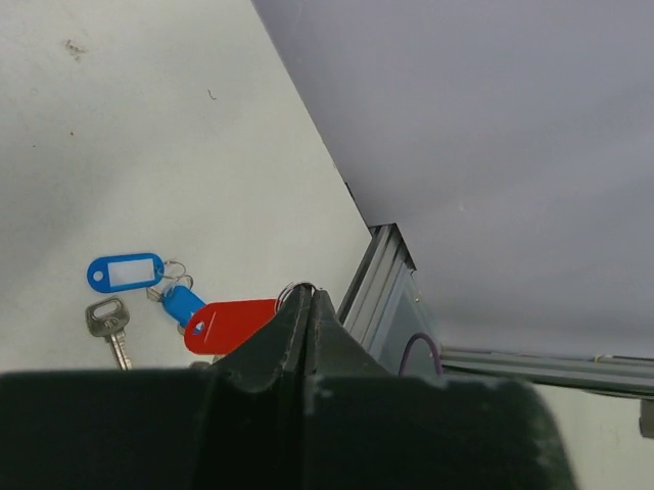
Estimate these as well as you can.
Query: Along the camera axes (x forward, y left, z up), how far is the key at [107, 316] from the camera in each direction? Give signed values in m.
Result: [0.241, 0.131, -0.041]
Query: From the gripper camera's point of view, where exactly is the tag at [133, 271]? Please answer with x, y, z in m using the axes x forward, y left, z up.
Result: [0.256, 0.122, -0.014]
